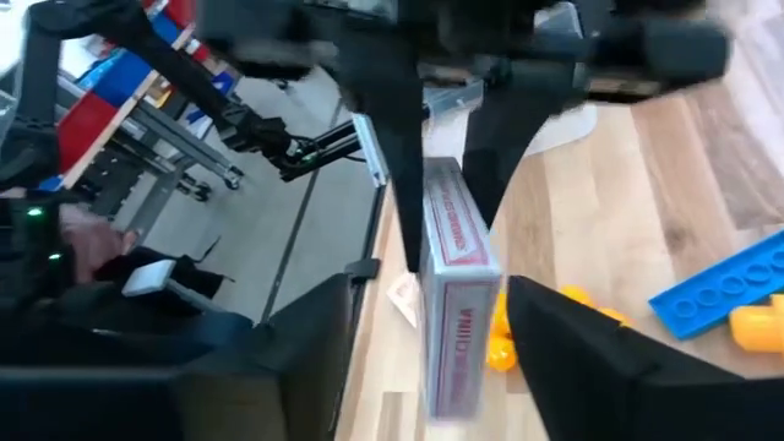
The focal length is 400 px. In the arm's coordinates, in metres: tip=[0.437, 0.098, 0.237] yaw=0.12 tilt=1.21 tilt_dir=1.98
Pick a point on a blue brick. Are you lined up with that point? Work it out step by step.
Blue brick: pixel (736, 283)
Going straight down, the gripper lands at: (431, 289)
Offset right in the picture: about 0.102 m
Offset up in the picture: about 0.090 m
Picture right, in the arm's axes = (cos(yaw), sin(yaw)) = (cos(0.12), sin(0.12)) = (0.993, 0.120)
Picture up, in the arm's axes = (-sin(yaw), cos(yaw)) = (-0.120, 0.993)
Move = offset right * picture right + offset up * picture up = 0.102 * (0.993, 0.120) + 0.090 * (-0.120, 0.993) = (0.090, 0.102) m
Target = tip + move = (0.437, 0.098) + (0.090, 0.102) = (0.527, 0.200) m
Length of the move = sqrt(0.090^2 + 0.102^2) = 0.136 m
Lined up (within 0.02 m)? 0.136 >= 0.02, so no
